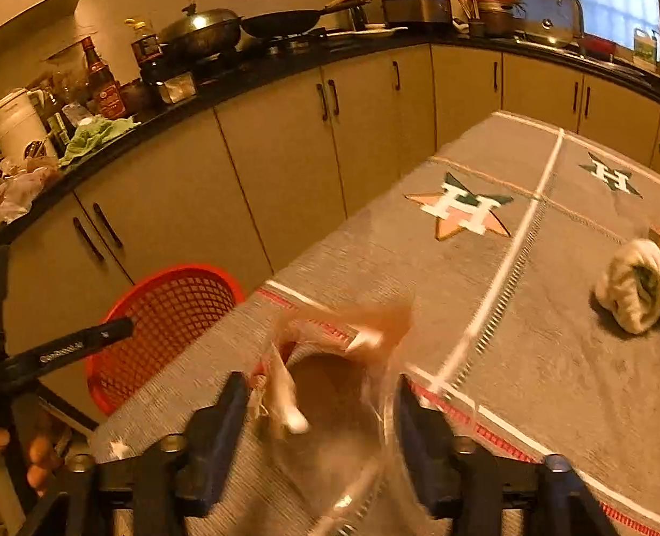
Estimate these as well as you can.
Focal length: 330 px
How far off is the surface at <419, 258> from whoever took this picture? Measure in mm.
About 241 mm.

Which one is more distant from the lens: the surface at <143, 264> or the surface at <168, 464>?
The surface at <143, 264>.

The surface at <161, 388> is how far from the camera? Measure in mm.
About 186 mm.

How far from the camera would you say the surface at <569, 396> is? Measure in mm.
About 144 mm.

